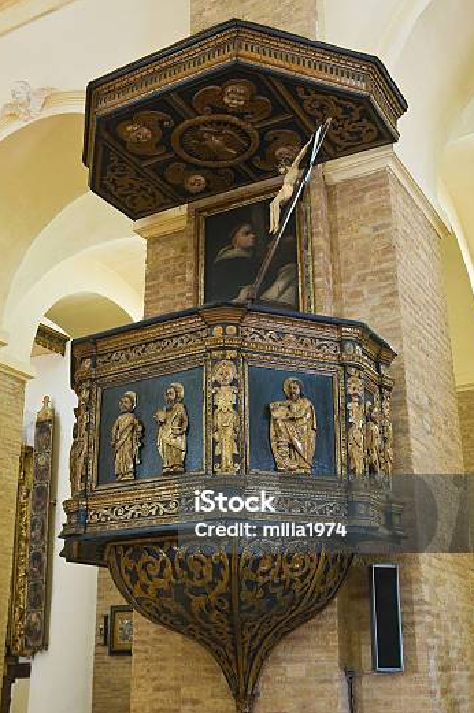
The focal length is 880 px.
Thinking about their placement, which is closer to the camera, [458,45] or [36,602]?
[458,45]

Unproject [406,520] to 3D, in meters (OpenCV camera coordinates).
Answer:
(0.99, 0.96, 5.13)

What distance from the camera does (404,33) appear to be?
6.17 m

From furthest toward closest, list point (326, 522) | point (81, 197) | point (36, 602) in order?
point (36, 602), point (81, 197), point (326, 522)

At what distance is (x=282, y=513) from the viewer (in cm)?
423

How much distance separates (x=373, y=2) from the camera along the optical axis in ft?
21.1

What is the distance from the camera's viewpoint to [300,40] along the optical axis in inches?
195

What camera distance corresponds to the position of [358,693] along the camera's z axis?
15.8 ft

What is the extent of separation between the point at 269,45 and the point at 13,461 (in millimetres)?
5654

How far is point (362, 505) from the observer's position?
14.4 feet

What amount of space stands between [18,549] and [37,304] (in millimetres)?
4433

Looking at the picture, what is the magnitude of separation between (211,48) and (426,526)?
3.04 meters

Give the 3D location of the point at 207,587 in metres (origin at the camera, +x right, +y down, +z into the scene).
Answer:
(-0.15, 1.17, 4.44)

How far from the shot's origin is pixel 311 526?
429cm

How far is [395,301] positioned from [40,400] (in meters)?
9.59

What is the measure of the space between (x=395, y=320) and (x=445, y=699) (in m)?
2.24

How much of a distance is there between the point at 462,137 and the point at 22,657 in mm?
9171

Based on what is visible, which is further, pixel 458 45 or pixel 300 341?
pixel 458 45

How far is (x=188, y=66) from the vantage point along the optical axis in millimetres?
5055

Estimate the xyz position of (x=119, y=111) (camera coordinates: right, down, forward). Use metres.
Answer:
(-0.69, -1.44, 5.23)

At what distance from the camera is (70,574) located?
513 inches

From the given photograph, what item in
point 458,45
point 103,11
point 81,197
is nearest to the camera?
point 458,45

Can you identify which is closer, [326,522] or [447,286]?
[326,522]
